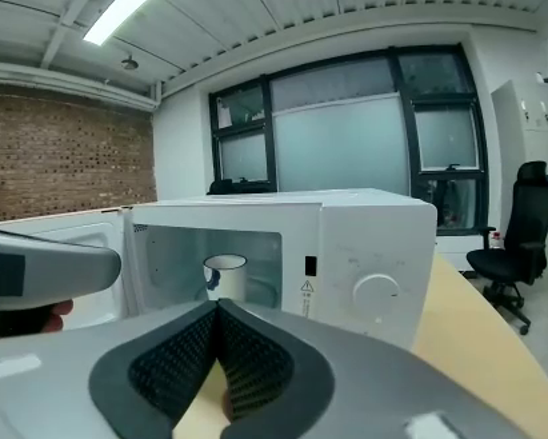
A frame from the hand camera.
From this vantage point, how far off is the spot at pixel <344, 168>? That's 233.9 centimeters.
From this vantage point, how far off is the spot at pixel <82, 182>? That's 183.4 centimeters.
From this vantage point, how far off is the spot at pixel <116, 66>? That's 166.3 centimeters.
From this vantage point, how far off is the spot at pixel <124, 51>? That's 147.5 centimeters.
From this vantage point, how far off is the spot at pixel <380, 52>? That's 191.9 centimeters.
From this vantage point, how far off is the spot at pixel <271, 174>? That's 259.3 centimeters.
